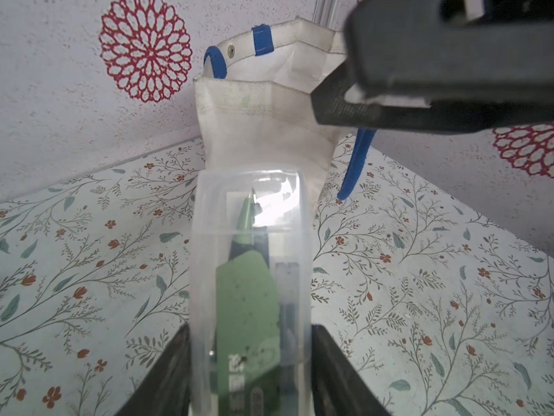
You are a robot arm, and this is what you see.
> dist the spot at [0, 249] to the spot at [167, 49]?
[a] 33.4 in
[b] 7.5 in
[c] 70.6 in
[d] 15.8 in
[d]
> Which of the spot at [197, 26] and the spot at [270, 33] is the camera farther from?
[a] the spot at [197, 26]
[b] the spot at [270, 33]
[a]
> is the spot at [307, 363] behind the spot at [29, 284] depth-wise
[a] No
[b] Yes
[a]
